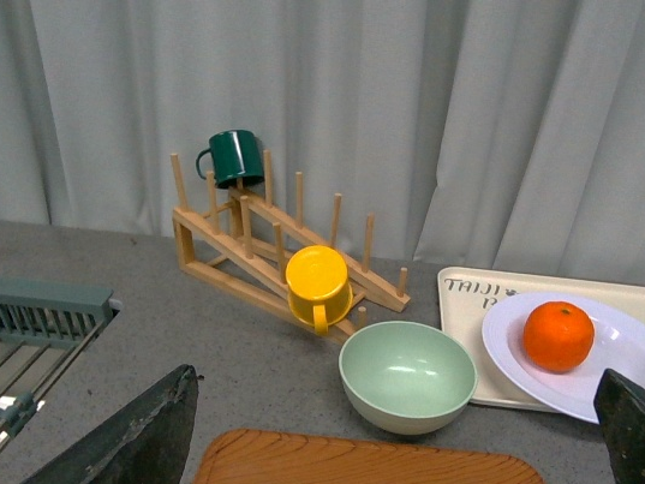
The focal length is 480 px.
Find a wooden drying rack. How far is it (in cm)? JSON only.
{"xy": [264, 246], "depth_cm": 75.8}
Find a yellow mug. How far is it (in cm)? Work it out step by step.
Pixel: (318, 282)
Endpoints: (309, 247), (328, 332)
Size in the image = √((328 - 309)² + (332 - 247)²) = 87 px
Real size ≈ 9.6 cm
Depth = focal length · real size / size in the image = 480 · 9.6 / 87 = 53.0 cm
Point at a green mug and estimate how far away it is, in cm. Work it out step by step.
Pixel: (234, 155)
Endpoints: (226, 131), (231, 186)
Size in the image = √((231 - 226)² + (186 - 131)²) = 55 px
Real size ≈ 7.7 cm
Depth = focal length · real size / size in the image = 480 · 7.7 / 55 = 67.2 cm
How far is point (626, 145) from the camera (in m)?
0.638
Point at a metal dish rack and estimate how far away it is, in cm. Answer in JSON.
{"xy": [19, 350], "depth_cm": 63.3}
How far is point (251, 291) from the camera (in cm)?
64.5
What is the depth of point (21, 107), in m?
0.704
